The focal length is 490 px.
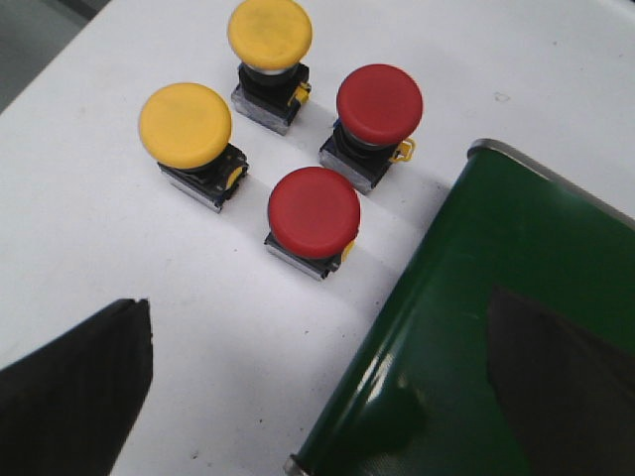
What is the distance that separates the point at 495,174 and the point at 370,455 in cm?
12.5

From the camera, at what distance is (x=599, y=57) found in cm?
31.3

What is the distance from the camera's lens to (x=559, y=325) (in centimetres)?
8.1

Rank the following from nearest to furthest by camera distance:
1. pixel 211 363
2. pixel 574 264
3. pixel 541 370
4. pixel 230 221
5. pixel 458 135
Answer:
1. pixel 541 370
2. pixel 574 264
3. pixel 211 363
4. pixel 230 221
5. pixel 458 135

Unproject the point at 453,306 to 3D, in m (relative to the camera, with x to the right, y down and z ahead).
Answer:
(0.054, 0.036, 0.195)

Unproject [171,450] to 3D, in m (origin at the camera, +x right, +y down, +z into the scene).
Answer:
(-0.071, 0.114, 0.238)

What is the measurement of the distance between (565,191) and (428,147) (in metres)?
0.093

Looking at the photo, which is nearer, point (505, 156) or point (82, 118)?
point (505, 156)

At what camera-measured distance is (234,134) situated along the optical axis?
0.283 metres

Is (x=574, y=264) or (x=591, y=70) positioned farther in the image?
(x=591, y=70)

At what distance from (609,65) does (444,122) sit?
11.8cm

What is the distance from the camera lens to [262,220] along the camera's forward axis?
0.270m

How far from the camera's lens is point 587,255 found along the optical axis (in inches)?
8.04

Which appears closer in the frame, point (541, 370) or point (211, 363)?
point (541, 370)

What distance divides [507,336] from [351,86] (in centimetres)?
14.3

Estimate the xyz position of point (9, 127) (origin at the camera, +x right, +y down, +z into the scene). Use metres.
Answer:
(-0.173, -0.050, 0.275)

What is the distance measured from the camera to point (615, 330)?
197mm

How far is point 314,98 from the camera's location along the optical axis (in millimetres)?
292

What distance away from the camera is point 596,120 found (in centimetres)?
30.0

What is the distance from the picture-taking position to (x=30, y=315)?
250 millimetres

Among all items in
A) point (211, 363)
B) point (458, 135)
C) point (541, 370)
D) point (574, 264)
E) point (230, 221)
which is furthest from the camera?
point (458, 135)

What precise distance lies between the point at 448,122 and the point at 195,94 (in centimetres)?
15.7

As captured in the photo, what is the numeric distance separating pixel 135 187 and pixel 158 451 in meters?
0.136
